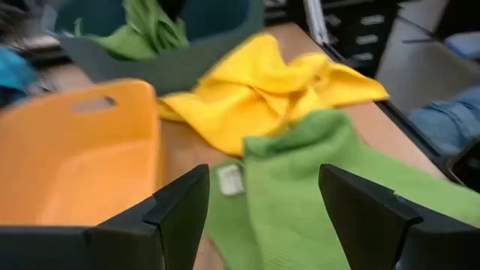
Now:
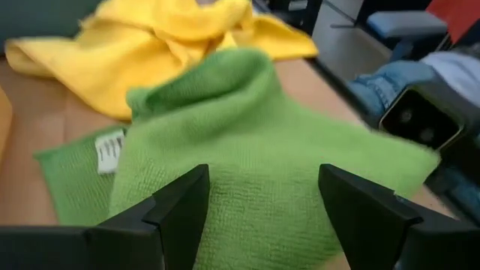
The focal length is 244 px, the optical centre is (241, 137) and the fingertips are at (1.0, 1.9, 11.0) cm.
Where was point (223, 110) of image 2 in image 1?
[315, 158]
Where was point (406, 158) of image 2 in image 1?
[468, 202]
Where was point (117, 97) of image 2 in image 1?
[229, 138]
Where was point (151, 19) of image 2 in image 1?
[251, 78]
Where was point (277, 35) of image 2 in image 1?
[350, 81]
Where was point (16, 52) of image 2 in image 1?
[162, 105]
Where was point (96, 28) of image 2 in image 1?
[212, 85]
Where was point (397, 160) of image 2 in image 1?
[458, 203]
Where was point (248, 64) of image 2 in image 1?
[333, 121]
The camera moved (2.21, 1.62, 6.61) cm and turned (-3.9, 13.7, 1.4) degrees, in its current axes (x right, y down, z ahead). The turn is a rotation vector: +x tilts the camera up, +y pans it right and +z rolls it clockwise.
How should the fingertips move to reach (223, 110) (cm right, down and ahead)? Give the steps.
Match in image 1: (315, 158)
Lens distortion: small
With the camera's turn undone = (315, 158) rotated by (3.9, -13.7, -1.4) degrees = (255, 140)
Shift in x = 255 - 223 = 32 px
Pixels from centre = 255 - 241 = 14 px
Depth = (focal length * move right - pixels from centre * move ahead) / shift = (244 * 2.21 - 14 * 6.61) / 32 = (539.24 - 92.54) / 32 = 446.7 / 32 = 14.0 cm
Right of the camera = (x - centre x) * depth / focal length = (223 - 241) * 14.0 / 244 = -1.0 cm
Down from the camera = (y - centre y) * depth / focal length = (110 - 137) * 14.0 / 244 = -1.5 cm
Offset = (right, down, depth) - fingertips = (-1.0, -1.5, 14.0) - (1.0, 1.9, 11.0) = (-2.0, -3.4, 3.0) cm
Is that point where the fingertips would close? no
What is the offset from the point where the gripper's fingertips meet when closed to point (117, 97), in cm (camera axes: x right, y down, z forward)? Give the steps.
Match in image 1: (229, 138)
Lens distortion: small
With the camera's turn undone = (229, 138) rotated by (3.9, -13.7, -1.4) degrees = (168, 122)
Shift in x = 168 - 117 = 51 px
Pixels from centre = 168 - 241 = -73 px
Depth = (focal length * move right - pixels from centre * move ahead) / shift = (244 * 2.21 - (-73) * 6.61) / 51 = (539.24 - (-482.53)) / 51 = 1021.77 / 51 = 20.0 cm
Right of the camera = (x - centre x) * depth / focal length = (117 - 241) * 20.0 / 244 = -10.2 cm
Down from the camera = (y - centre y) * depth / focal length = (97 - 137) * 20.0 / 244 = -3.3 cm
Offset = (right, down, depth) - fingertips = (-10.2, -3.3, 20.0) - (1.0, 1.9, 11.0) = (-11.2, -5.2, 9.0) cm
Is that point where the fingertips would close? no
